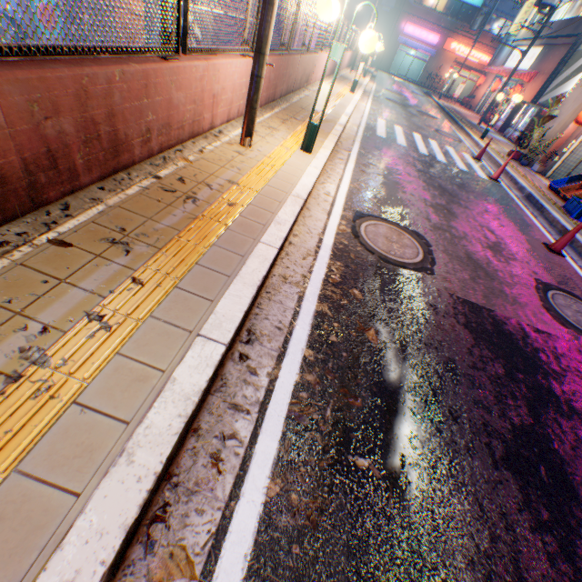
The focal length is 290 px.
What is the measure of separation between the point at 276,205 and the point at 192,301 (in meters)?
2.02

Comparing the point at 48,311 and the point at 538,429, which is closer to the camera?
the point at 48,311

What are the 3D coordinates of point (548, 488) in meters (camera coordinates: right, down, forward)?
(2.03, 1.56, 2.29)

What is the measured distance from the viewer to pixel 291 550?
158cm

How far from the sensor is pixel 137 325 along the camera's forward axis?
6.65 feet

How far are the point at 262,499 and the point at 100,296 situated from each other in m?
1.74

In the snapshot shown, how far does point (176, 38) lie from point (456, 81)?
5249 cm

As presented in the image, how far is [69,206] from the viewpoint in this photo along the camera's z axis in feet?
8.66

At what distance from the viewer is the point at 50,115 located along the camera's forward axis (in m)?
2.27

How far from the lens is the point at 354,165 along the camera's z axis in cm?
668

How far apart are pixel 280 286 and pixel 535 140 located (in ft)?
54.3

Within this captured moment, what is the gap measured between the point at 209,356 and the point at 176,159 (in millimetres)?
3070

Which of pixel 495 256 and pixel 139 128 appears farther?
pixel 495 256

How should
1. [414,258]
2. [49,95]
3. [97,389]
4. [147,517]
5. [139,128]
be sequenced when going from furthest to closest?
[414,258] > [139,128] > [49,95] > [97,389] > [147,517]

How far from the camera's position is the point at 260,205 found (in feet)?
12.1

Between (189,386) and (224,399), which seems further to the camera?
(224,399)

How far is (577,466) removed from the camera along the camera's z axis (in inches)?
99.3

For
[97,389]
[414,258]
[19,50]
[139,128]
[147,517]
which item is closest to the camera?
[147,517]

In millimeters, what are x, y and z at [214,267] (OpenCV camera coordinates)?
(-702, -212, 2658)

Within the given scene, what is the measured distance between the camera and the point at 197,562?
1.44 meters

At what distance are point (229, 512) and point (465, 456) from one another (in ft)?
5.99

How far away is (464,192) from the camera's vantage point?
7809mm

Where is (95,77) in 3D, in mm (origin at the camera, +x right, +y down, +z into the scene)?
(-1688, -1836, 2506)
